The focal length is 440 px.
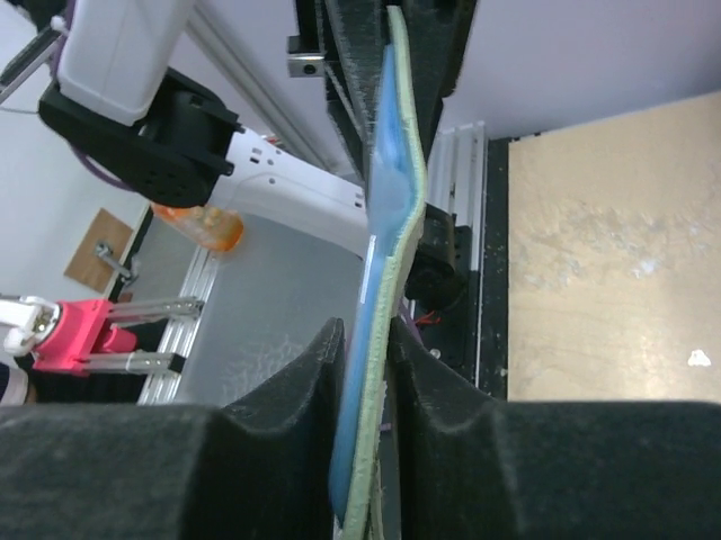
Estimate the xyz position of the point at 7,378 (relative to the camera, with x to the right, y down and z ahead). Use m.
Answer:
(-0.708, 0.202, 0.857)

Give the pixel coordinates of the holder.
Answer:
[389,225]

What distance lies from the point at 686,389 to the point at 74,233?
2771 millimetres

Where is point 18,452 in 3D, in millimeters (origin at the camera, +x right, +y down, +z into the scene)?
(-26, 13, 32)

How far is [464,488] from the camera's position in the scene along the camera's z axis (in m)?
0.041

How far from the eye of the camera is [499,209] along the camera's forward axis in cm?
62.1

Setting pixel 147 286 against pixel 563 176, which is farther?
pixel 147 286

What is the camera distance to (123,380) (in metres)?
0.886

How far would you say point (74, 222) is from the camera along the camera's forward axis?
7.875 feet

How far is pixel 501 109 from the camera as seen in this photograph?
0.661 meters

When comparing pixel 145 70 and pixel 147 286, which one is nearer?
pixel 145 70

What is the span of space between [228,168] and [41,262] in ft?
8.012

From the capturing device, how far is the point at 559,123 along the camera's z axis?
2.149 ft

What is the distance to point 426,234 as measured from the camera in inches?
18.36

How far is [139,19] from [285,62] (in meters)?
0.420

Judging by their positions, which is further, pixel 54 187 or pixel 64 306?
pixel 54 187

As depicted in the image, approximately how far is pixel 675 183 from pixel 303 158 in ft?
1.819

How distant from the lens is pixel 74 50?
27.2 cm
